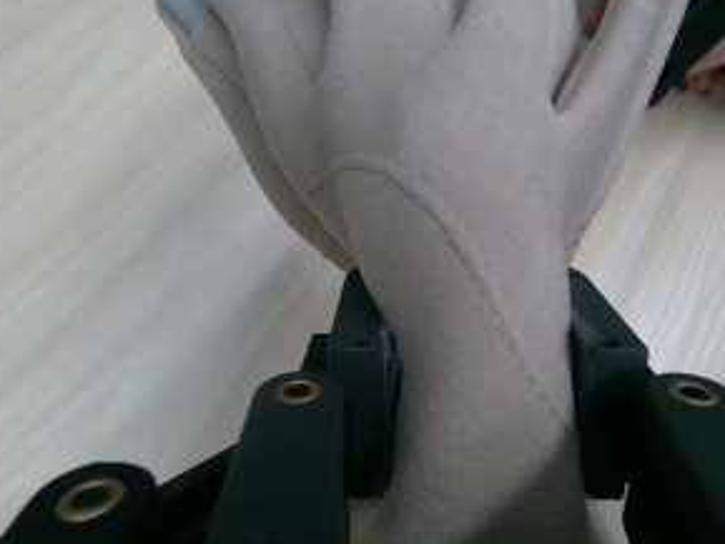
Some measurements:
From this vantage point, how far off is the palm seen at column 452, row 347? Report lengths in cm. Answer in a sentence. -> The distance between the camera and the palm seen at column 452, row 347 comes out to 8.0 centimeters.
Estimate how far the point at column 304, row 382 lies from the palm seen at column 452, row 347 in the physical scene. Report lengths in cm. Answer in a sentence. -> distance from the palm seen at column 452, row 347 to the point at column 304, row 382 is roughly 2.2 centimeters
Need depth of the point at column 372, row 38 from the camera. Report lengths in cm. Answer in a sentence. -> The point at column 372, row 38 sits 9.3 centimeters from the camera.
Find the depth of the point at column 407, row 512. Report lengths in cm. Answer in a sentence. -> The distance between the camera and the point at column 407, row 512 comes out to 7.7 centimeters.
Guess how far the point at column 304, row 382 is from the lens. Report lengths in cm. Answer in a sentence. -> From the lens, the point at column 304, row 382 is about 7.6 centimeters away.
